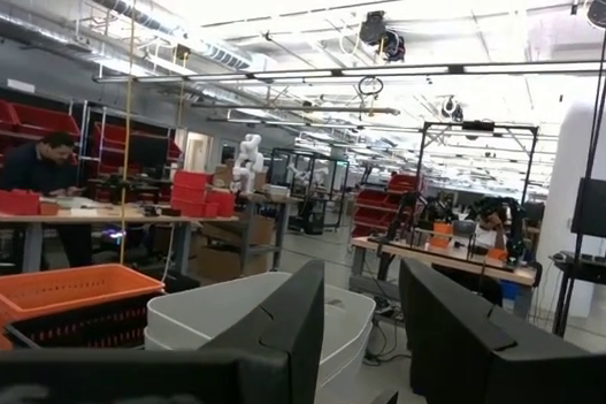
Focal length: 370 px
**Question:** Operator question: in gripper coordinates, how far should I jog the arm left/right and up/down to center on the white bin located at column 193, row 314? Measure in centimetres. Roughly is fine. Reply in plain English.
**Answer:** Aligning the claw with the white bin located at column 193, row 314 in the gripper's frame takes 14 cm left and 16 cm down.

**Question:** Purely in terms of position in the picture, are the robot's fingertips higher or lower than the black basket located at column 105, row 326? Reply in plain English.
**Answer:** In the picture, the robot's fingertips appear higher than the black basket located at column 105, row 326.

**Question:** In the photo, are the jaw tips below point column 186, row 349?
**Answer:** No.

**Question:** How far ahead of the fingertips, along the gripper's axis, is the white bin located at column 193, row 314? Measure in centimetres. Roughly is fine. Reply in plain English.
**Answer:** The along-axis distance from the fingertips to the white bin located at column 193, row 314 works out to 20 cm.

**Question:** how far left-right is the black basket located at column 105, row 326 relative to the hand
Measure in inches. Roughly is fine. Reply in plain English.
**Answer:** To line the gripper up with the black basket located at column 105, row 326, it needs to move 10 in left.

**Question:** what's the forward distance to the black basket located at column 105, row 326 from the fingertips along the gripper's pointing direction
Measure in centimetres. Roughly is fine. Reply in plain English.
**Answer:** The axial distance from the jaws to the black basket located at column 105, row 326 is 22 cm.

